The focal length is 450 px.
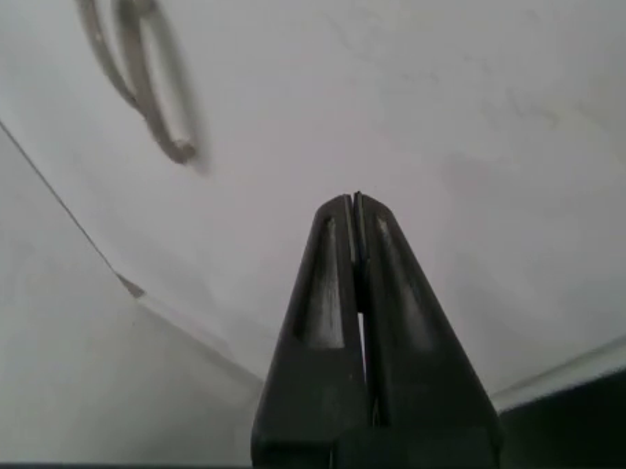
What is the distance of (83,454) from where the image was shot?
805 millimetres

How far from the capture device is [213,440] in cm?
82.0

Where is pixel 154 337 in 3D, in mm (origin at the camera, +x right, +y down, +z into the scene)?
(-316, 206, 905)

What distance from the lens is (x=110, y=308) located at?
94.7 cm

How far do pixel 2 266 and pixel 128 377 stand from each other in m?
0.41

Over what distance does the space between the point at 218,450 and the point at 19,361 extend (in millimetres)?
434

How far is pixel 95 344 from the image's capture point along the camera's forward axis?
90.7 centimetres

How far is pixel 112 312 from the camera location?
3.087ft

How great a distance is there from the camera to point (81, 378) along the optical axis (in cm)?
87.3

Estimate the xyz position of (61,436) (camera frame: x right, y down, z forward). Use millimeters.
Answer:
(-459, 369, 825)

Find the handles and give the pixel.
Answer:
[145,70]

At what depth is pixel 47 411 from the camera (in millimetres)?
842

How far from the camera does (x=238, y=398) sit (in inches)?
33.39
